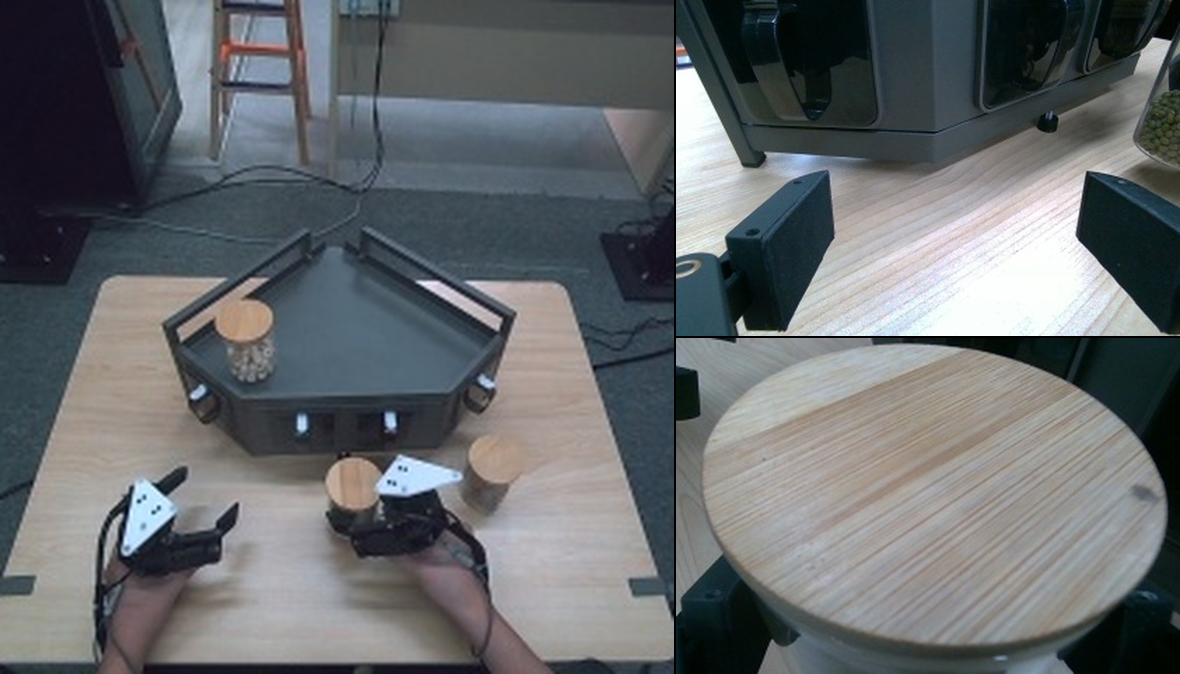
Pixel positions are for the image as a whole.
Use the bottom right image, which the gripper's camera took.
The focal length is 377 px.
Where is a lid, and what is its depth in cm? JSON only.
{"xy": [930, 492], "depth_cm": 6.0}
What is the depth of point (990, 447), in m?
0.07
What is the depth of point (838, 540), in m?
0.05
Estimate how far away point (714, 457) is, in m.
0.07
